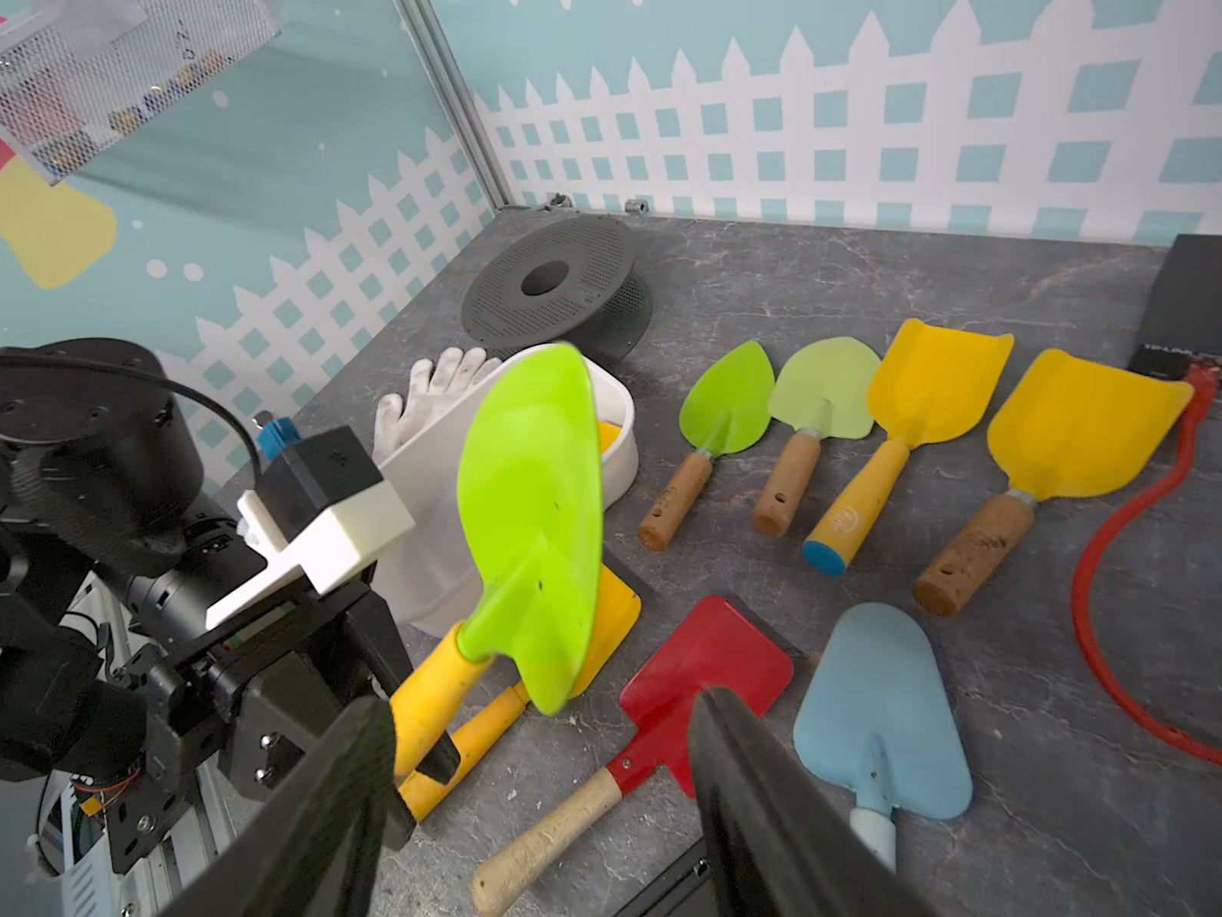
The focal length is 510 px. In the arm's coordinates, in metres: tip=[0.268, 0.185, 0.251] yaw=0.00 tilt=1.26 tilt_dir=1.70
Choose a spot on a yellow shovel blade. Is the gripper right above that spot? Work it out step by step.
Yellow shovel blade: at (1079, 428)
Going straight down, the gripper lands at: (722, 893)
Gap right in the image ≈ 0.256 m
Gap up in the image ≈ 0.193 m
Image right, in the arm's axes = (cos(yaw), sin(yaw)) = (cos(0.00), sin(0.00)) = (1.000, 0.000)
Image up, in the arm's axes = (-sin(yaw), cos(yaw)) = (0.000, 1.000)
Move = gap right × image right + gap up × image up = 0.256 × (1.000, 0.000) + 0.193 × (0.000, 1.000) = (0.256, 0.193) m
Goal = tip + move = (0.268, 0.185) + (0.256, 0.193) = (0.524, 0.378) m
Distance to move = √(0.256² + 0.193²) = 0.321 m
Lined up (within 0.02 m)? 0.321 ≥ 0.02, so no
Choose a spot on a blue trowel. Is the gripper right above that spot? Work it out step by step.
Blue trowel: at (875, 733)
Going straight down, the gripper lands at: (722, 893)
Gap right in the image ≈ 0.092 m
Gap up in the image ≈ 0.057 m
Image right, in the arm's axes = (cos(yaw), sin(yaw)) = (cos(0.00), sin(0.00)) = (1.000, 0.000)
Image up, in the arm's axes = (-sin(yaw), cos(yaw)) = (0.000, 1.000)
Move = gap right × image right + gap up × image up = 0.092 × (1.000, 0.000) + 0.057 × (0.000, 1.000) = (0.092, 0.057) m
Goal = tip + move = (0.268, 0.185) + (0.092, 0.057) = (0.360, 0.242) m
Distance to move = √(0.092² + 0.057²) = 0.108 m
Lined up (within 0.02 m)? 0.108 ≥ 0.02, so no
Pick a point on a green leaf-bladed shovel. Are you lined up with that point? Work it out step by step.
Green leaf-bladed shovel: at (722, 415)
Going straight down, the gripper lands at: (722, 893)
Gap right in the image ≈ 0.068 m
Gap up in the image ≈ 0.284 m
Image right, in the arm's axes = (cos(yaw), sin(yaw)) = (cos(0.00), sin(0.00)) = (1.000, 0.000)
Image up, in the arm's axes = (-sin(yaw), cos(yaw)) = (0.000, 1.000)
Move = gap right × image right + gap up × image up = 0.068 × (1.000, 0.000) + 0.284 × (0.000, 1.000) = (0.068, 0.284) m
Goal = tip + move = (0.268, 0.185) + (0.068, 0.284) = (0.336, 0.469) m
Distance to move = √(0.068² + 0.284²) = 0.292 m
Lined up (within 0.02 m)? 0.292 ≥ 0.02, so no
